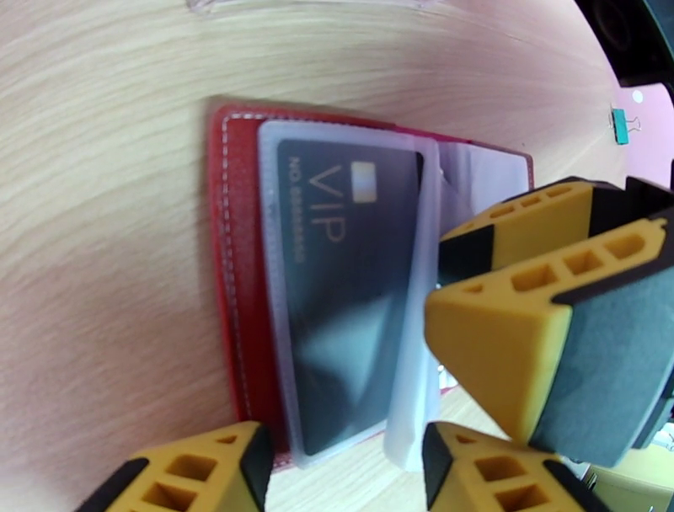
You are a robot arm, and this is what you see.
closer to viewer the point at (x=136, y=433) vs the point at (x=395, y=322):
point at (x=136, y=433)
the point at (x=87, y=99) range from camera (metres):
0.059
depth to the point at (x=499, y=498) (metres):
0.057
the point at (x=199, y=476) camera range (metres):
0.072
